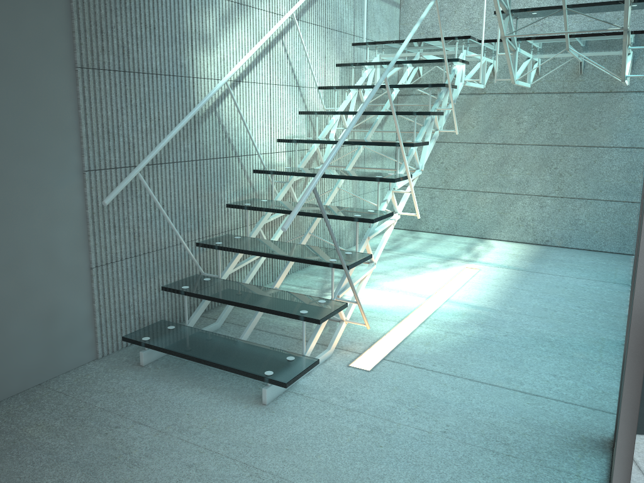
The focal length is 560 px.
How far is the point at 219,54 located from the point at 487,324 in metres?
1.94

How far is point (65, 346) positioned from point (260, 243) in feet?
3.12

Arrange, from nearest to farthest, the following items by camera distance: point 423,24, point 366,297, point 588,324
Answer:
point 588,324, point 366,297, point 423,24

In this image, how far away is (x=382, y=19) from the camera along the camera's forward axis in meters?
4.53

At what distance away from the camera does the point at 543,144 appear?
174 inches

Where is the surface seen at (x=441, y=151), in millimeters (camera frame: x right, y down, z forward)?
(1039, -609, 4832)

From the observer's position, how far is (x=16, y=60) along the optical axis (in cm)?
197

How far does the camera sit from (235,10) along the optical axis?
2.95m

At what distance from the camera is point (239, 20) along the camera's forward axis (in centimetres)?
298

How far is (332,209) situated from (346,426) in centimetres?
111

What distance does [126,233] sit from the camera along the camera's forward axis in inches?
96.7

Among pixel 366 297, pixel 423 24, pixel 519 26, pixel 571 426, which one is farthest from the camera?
pixel 423 24

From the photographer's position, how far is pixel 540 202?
450 cm

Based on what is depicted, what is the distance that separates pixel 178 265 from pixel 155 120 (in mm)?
712

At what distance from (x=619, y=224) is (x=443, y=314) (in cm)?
212

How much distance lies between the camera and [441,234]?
4.96 metres

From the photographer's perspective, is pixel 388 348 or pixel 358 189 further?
pixel 358 189

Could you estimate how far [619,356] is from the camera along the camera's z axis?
2.45 m

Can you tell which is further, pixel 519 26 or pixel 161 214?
pixel 519 26

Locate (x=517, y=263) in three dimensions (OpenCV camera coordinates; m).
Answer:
(1.39, 0.30, 3.98)

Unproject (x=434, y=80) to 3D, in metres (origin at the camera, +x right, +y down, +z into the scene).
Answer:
(0.96, -1.21, 4.77)

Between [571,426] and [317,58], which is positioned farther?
[317,58]

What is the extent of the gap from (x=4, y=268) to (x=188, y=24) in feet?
4.54
